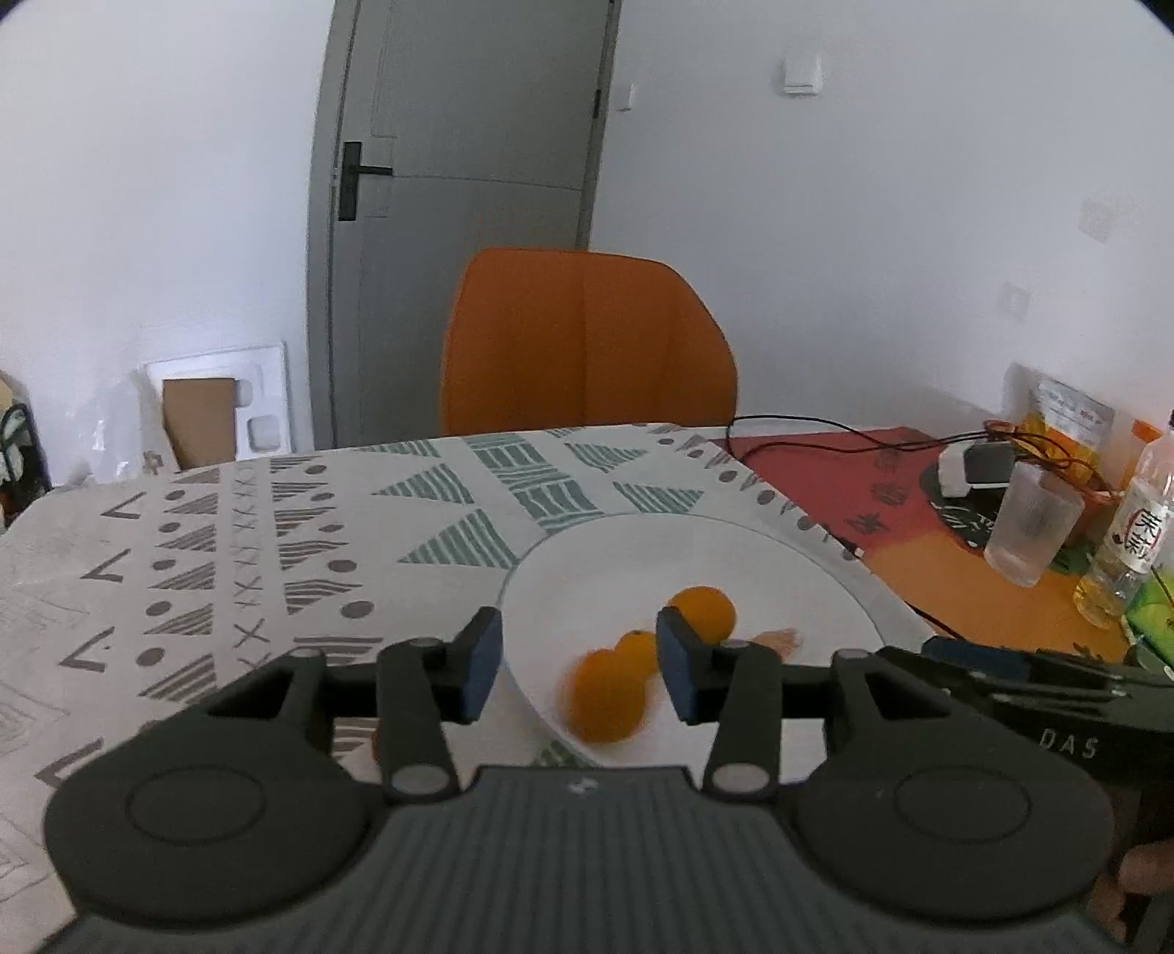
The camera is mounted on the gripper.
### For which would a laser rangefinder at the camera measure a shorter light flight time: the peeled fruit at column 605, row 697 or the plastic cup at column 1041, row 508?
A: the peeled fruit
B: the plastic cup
A

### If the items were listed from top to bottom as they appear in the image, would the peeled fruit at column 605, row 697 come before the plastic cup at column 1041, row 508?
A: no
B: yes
A

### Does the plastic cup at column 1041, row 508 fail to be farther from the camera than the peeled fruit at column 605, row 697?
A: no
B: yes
A

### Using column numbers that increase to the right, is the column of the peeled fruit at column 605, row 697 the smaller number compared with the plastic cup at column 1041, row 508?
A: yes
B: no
A

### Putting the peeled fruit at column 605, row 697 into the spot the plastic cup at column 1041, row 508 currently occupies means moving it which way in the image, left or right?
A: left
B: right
B

